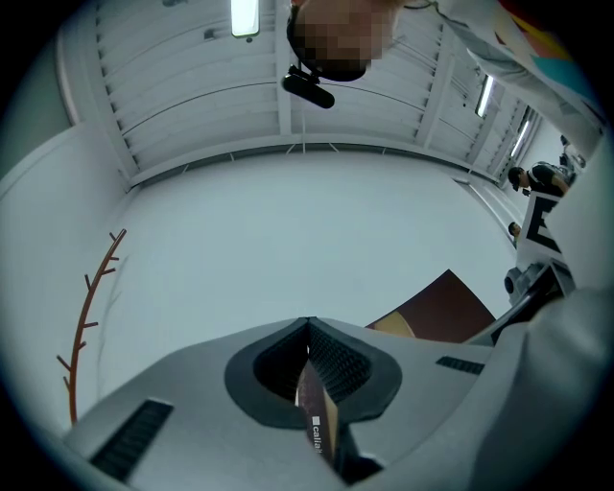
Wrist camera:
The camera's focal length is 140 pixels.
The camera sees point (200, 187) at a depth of 1019mm.
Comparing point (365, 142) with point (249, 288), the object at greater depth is point (365, 142).
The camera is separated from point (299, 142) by 1329mm.
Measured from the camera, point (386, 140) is 1394mm away.
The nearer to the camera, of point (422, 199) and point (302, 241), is point (302, 241).
